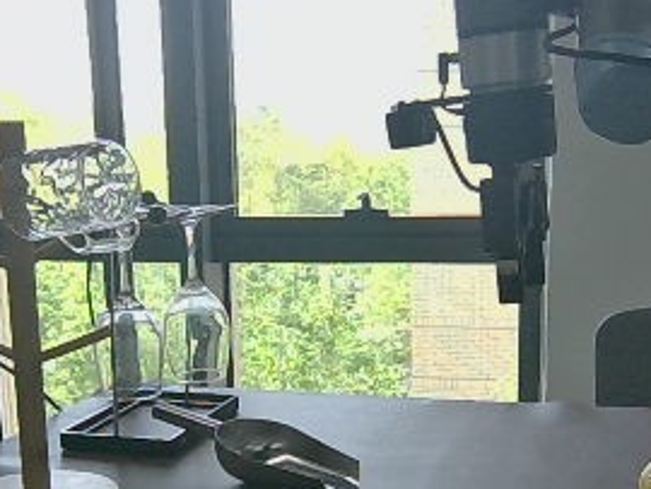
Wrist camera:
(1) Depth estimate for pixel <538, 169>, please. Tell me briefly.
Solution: From the lens, pixel <538, 169> is about 89.8 cm away.
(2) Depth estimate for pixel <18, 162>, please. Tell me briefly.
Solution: From the lens, pixel <18, 162> is about 93.0 cm away.
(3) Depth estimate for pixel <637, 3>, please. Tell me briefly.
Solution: From the lens, pixel <637, 3> is about 81.4 cm away.
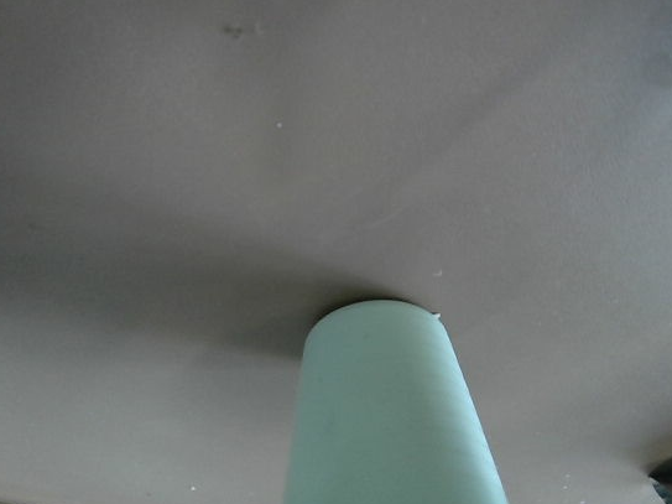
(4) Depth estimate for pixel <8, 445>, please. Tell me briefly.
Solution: From the lens, pixel <8, 445> is about 28.9 cm away.
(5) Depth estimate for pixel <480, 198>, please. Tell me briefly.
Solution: From the lens, pixel <480, 198> is about 18.4 cm away.
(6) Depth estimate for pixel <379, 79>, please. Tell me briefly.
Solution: From the lens, pixel <379, 79> is about 15.0 cm away.
